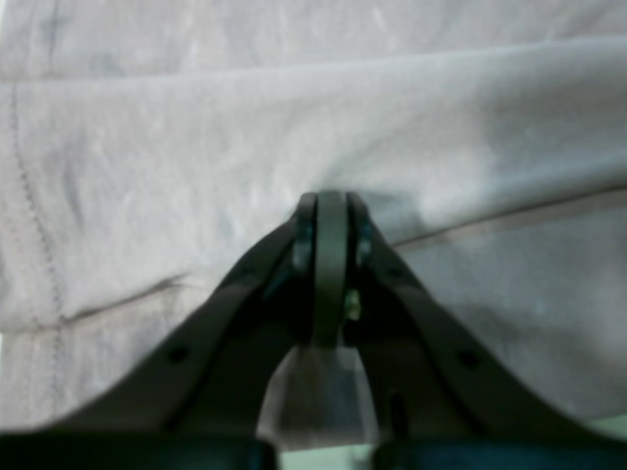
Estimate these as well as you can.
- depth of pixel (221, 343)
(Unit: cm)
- Approximately 6.8 cm.
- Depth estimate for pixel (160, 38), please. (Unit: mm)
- I'd estimate 147 mm.
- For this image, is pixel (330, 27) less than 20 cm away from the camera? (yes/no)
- Yes
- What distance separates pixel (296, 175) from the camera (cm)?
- Its depth is about 13.7 cm.
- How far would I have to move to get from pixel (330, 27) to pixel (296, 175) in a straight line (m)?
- About 0.065 m, straight-line.
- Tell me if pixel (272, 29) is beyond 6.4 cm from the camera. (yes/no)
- Yes
